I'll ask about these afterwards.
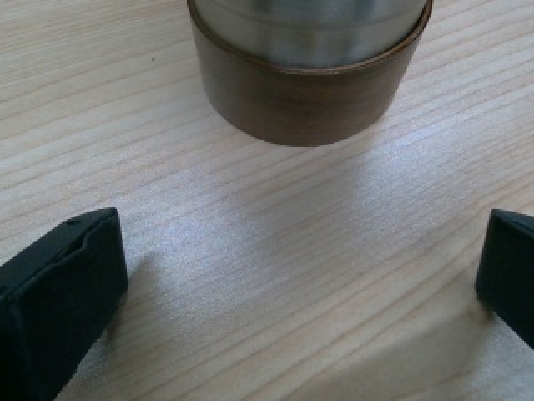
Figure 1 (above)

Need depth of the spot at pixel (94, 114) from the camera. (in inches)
4.8 inches.
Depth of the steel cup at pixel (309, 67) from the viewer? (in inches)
3.5 inches.
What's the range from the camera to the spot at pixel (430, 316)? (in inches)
3.7 inches.
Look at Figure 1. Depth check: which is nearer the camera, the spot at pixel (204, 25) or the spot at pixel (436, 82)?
The spot at pixel (204, 25).
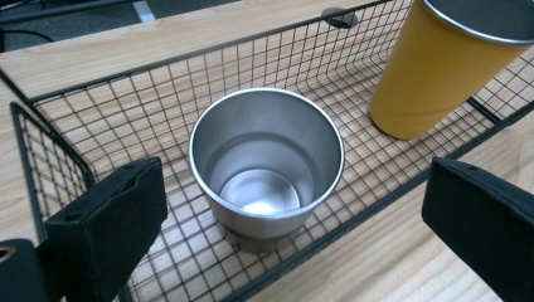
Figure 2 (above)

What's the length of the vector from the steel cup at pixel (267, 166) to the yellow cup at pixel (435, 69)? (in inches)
5.4 inches.
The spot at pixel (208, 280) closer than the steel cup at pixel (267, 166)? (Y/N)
Y.
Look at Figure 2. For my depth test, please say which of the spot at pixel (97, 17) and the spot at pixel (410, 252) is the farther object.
The spot at pixel (97, 17).
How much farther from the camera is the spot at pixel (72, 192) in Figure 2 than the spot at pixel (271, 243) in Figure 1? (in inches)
3.8 inches.
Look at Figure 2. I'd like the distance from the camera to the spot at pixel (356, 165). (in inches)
9.3 inches.
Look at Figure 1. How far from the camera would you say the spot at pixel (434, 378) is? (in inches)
3.5 inches.
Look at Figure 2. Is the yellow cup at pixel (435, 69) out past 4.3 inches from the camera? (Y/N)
Y.
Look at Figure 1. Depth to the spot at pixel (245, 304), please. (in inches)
3.7 inches.
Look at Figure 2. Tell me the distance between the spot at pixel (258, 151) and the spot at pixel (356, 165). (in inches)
3.5 inches.
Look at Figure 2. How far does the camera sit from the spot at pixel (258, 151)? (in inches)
8.0 inches.
